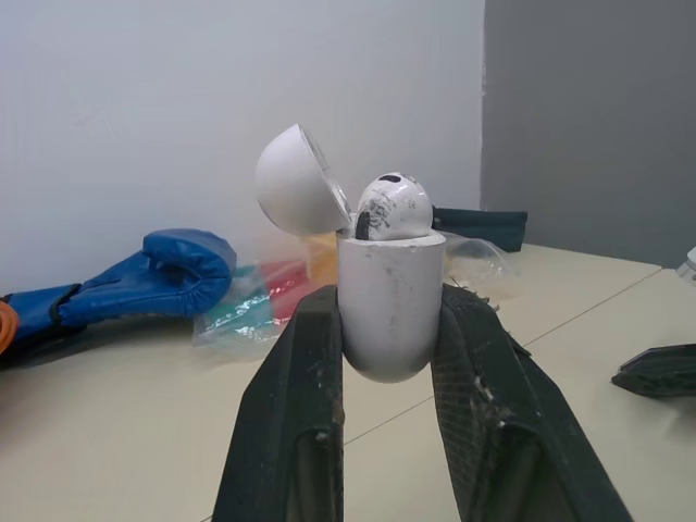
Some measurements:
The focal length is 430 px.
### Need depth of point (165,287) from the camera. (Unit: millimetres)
496 millimetres

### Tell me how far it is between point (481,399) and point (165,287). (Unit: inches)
19.5 inches

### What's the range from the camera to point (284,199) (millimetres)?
77 millimetres

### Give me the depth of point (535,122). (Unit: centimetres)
83.5 centimetres

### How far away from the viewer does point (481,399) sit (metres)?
0.061 metres

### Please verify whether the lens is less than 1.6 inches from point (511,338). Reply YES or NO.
NO

